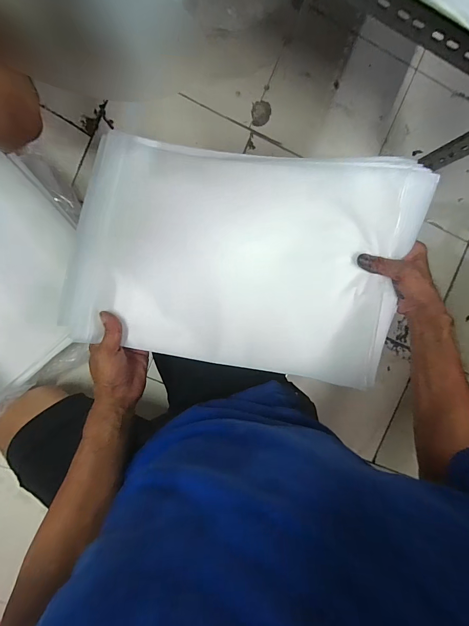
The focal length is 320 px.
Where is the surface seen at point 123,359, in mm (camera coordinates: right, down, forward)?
(-145, 61, 415)

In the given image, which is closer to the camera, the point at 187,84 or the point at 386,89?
the point at 187,84

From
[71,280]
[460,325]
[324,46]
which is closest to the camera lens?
[71,280]

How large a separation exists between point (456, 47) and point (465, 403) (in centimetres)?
42.7

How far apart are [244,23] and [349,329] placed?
59.8cm

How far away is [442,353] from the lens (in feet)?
1.334

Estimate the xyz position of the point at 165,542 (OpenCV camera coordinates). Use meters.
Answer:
(-0.045, 0.148, 0.205)

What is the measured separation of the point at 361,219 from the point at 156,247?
0.925ft

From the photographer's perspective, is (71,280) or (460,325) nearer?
(71,280)

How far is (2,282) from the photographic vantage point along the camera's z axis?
0.619m

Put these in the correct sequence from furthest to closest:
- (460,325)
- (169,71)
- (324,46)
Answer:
(460,325)
(324,46)
(169,71)

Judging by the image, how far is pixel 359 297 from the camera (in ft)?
1.450

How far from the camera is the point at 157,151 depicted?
44.9 centimetres

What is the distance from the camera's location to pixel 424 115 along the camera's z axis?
0.734 metres

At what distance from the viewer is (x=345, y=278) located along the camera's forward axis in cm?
45.0

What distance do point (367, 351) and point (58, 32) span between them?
68.2 centimetres

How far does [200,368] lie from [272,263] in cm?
20.0

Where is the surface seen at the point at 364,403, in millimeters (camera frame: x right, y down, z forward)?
(327, 227, 797)

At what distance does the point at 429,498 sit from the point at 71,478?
36.3 cm

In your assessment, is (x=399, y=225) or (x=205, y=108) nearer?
(x=399, y=225)

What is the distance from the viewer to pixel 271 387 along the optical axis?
0.471m

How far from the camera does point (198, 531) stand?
0.205m

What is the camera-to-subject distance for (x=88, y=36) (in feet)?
1.754
